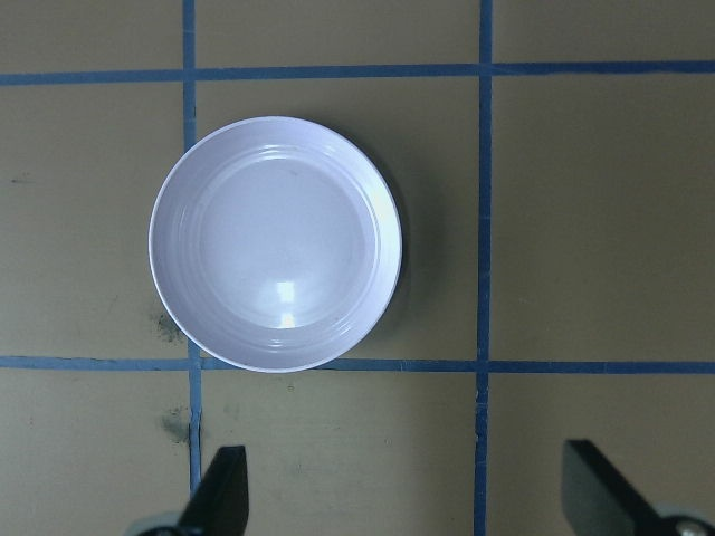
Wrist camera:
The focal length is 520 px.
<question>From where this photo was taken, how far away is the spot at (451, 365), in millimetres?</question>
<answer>427 millimeters.</answer>
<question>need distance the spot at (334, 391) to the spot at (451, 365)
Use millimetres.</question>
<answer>100 millimeters.</answer>
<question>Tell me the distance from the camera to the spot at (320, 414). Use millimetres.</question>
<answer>435 millimeters.</answer>
